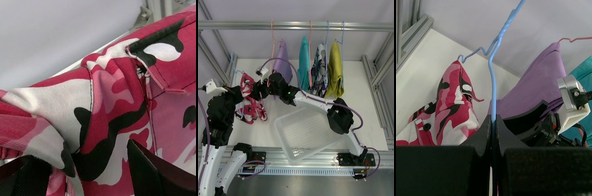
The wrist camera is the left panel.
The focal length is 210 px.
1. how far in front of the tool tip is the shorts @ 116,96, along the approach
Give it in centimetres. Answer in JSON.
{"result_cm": 2.9}
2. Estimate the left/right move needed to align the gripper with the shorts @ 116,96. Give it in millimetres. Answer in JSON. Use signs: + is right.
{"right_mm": 19}
